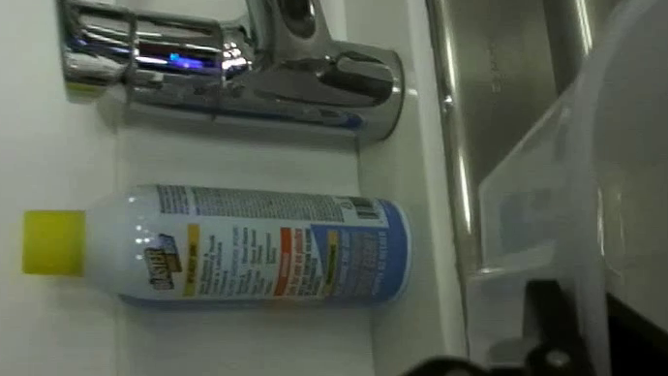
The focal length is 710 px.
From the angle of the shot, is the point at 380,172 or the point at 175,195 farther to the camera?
the point at 380,172

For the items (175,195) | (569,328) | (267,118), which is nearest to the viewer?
(569,328)

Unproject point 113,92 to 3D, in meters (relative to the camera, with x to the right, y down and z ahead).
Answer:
(-0.116, -0.050, 0.408)

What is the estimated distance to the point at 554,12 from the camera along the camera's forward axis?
474 millimetres

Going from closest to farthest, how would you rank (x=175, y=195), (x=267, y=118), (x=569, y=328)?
(x=569, y=328) < (x=175, y=195) < (x=267, y=118)

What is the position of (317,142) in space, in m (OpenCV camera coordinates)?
(-0.011, -0.031, 0.511)

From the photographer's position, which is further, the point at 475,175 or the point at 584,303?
the point at 475,175

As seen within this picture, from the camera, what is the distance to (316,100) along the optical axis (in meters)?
0.450

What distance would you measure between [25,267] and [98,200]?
70mm

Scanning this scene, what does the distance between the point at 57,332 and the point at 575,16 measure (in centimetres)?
36.6

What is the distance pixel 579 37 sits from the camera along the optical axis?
1.504ft

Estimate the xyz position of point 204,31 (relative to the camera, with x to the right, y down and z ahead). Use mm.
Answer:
(-69, -85, 417)

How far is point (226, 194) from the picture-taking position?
0.408 meters

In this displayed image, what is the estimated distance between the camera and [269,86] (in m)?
0.434

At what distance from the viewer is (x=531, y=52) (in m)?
0.465

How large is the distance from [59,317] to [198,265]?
84 mm

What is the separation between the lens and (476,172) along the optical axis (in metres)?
0.420

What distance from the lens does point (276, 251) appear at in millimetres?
399

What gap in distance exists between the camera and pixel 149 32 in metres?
0.402

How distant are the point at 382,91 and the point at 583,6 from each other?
0.146m

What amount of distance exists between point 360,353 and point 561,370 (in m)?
0.358

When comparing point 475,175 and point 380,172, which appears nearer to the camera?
point 475,175

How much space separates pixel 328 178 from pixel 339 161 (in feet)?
0.052
